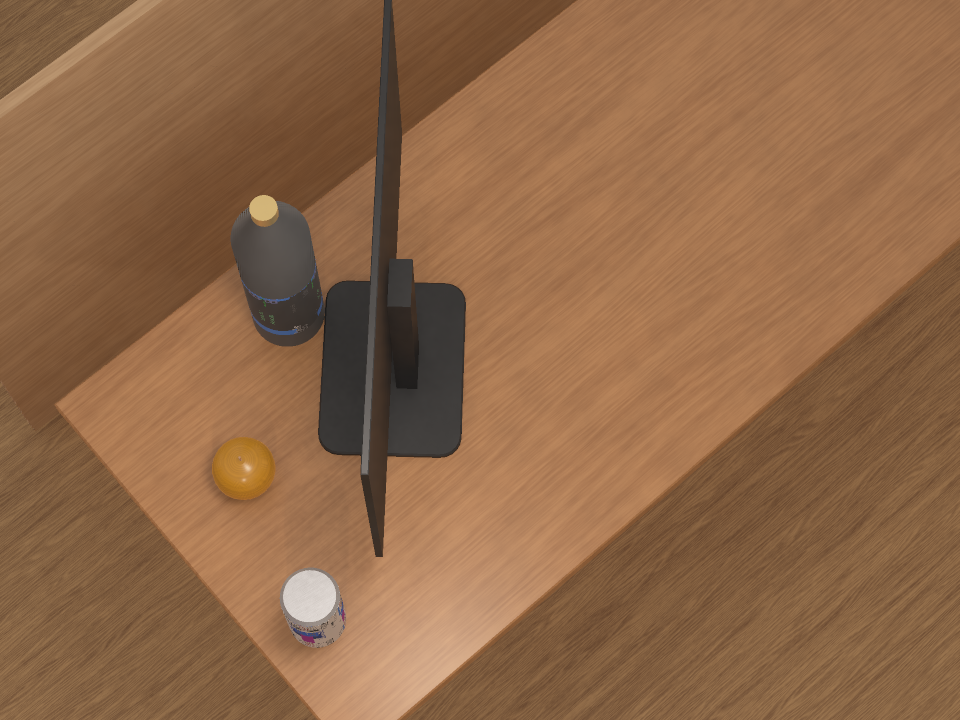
Relative to the camera, is the spot at (235,440) nearer than the spot at (833,563)? Yes or no?
Answer:
Yes.
Quick sanity check: the monitor seen at (394,331) more than 5.1 meters out from the camera? Yes or no?
Answer:
No.
For this image, determine the depth of the can seen at (313,607).
Answer:
Around 2.2 meters.
What is the direct line distance between the bottle seen at (278,271) and the spot at (781,146)?
Answer:
Around 0.7 meters.
What distance is the spot at (426,430) from the camera at?
Answer:
Around 2.4 meters.
Which has the larger distance to the camera, the spot at (68,710) or the bottle seen at (278,271)?
Answer:
The spot at (68,710).
I'd like the distance from the camera to the spot at (781,146).
Answer:
Around 2.5 meters.
